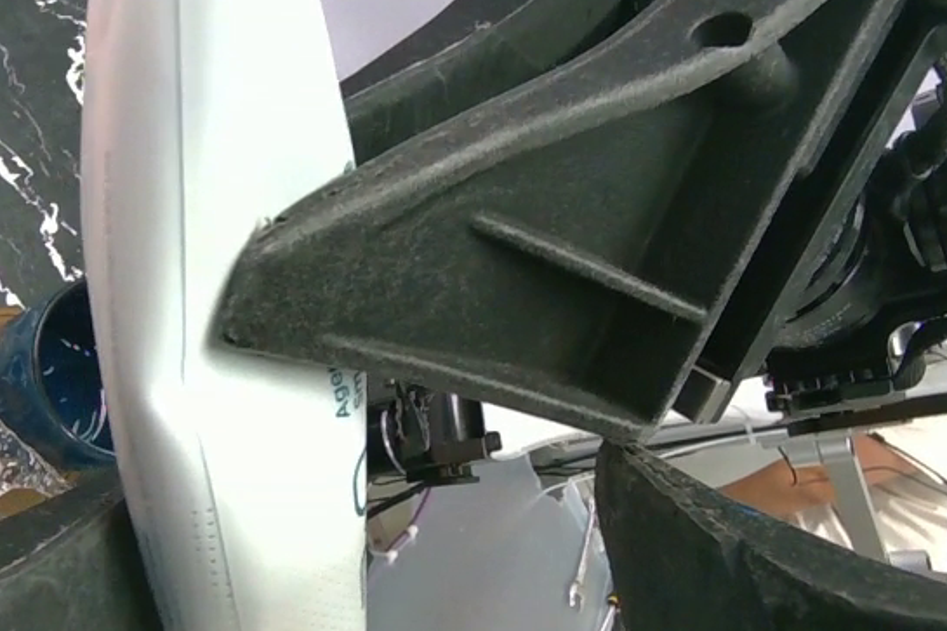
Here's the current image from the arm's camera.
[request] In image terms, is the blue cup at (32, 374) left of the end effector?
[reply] Yes
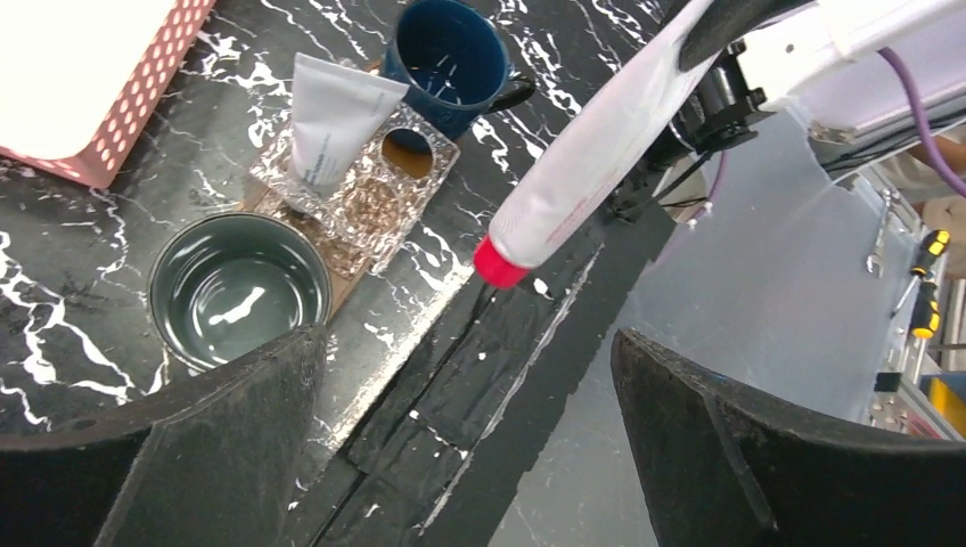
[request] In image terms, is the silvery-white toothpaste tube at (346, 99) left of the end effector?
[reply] Yes
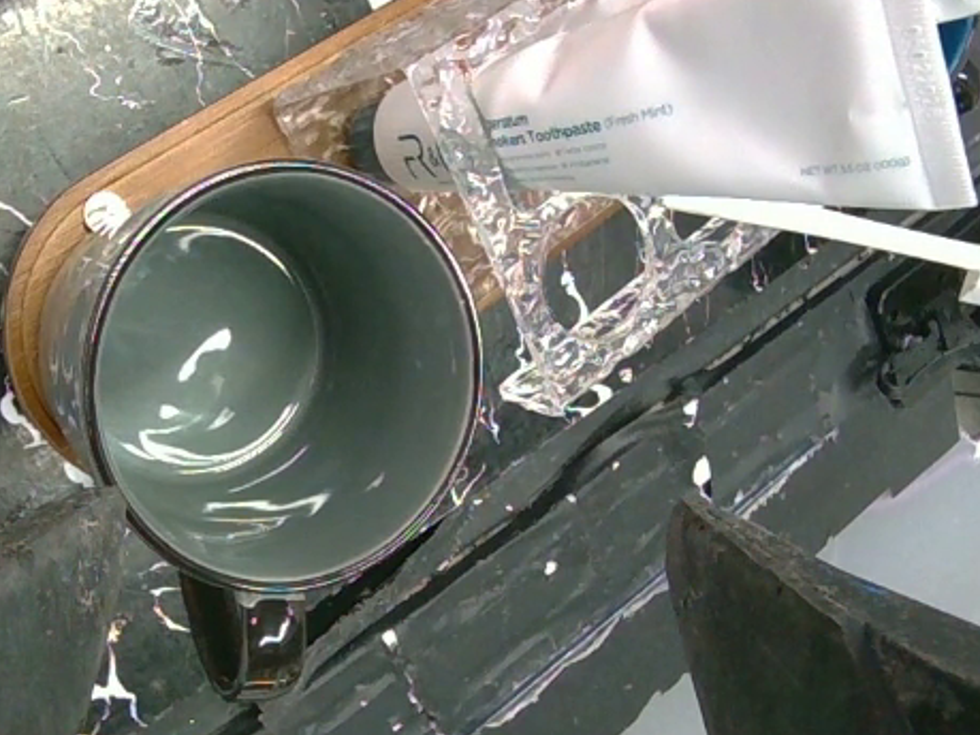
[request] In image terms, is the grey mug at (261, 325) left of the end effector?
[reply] Yes
